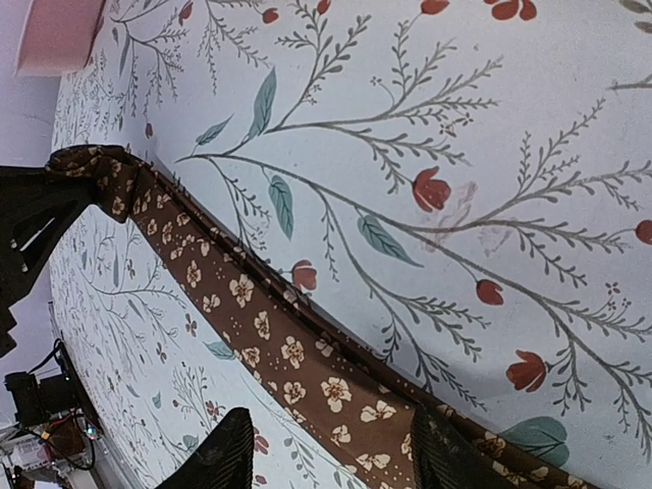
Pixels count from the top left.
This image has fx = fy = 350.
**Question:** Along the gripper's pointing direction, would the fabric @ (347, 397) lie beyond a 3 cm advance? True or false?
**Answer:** False.

